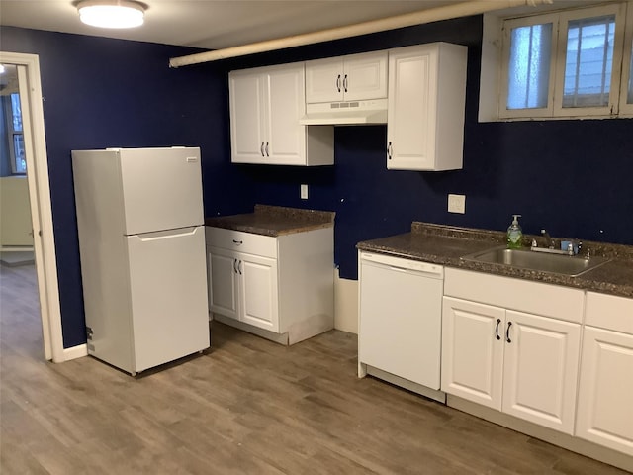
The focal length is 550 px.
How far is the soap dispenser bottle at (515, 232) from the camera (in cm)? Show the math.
Opposite edges: (515, 214), (515, 247)
True span ~ 19.5 cm
Apparent span = 247 - 214 = 33 px
Depth = focal length * true span / apparent span = 550 * 19.5 / 33 = 325.0 cm
